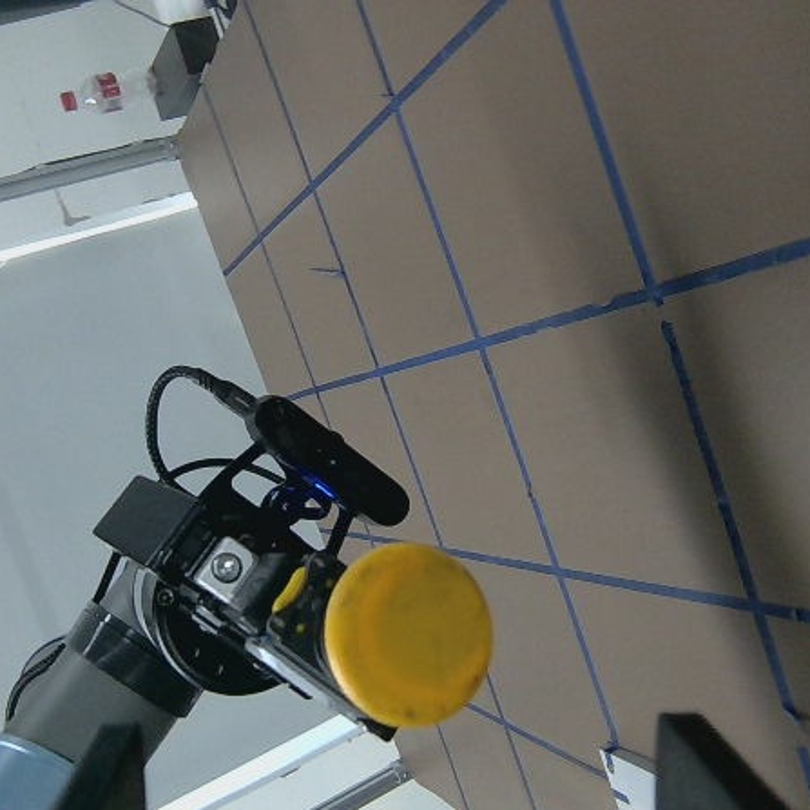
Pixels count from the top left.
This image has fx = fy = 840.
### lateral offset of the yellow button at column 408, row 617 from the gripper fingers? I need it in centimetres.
1.1 cm right, more or less.

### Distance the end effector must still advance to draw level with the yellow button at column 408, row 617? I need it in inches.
Something like 4.1 in.

